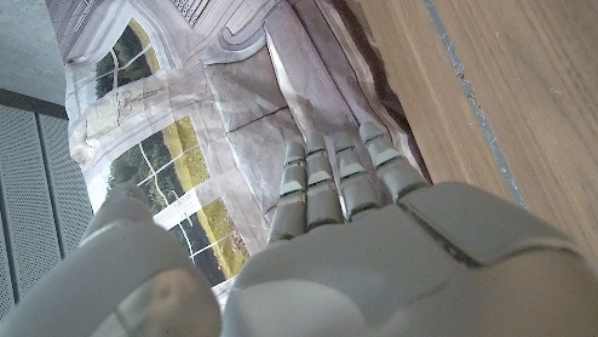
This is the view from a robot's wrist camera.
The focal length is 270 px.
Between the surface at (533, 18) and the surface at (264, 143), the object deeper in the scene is the surface at (264, 143).
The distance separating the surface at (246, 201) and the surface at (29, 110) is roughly fifty-five inches.
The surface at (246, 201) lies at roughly twenty-three inches from the camera.
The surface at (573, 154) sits eight inches from the camera.
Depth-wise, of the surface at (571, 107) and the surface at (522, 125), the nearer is the surface at (571, 107).
